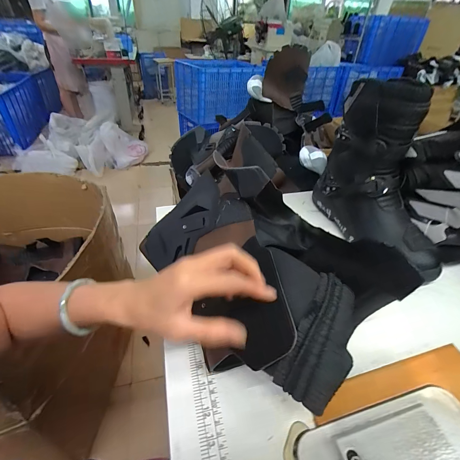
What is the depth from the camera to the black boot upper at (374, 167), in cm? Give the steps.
Edges: (415, 80), (424, 282)
True size across the line of sight ≈ 33.9 cm
Apparent size = √((424 - 415)² + (282 - 80)²) = 202 px
Focal length ≈ 270 px
Distance from the camera = focal length · true size / apparent size = 270 · 33.9 / 202 = 45.3 cm
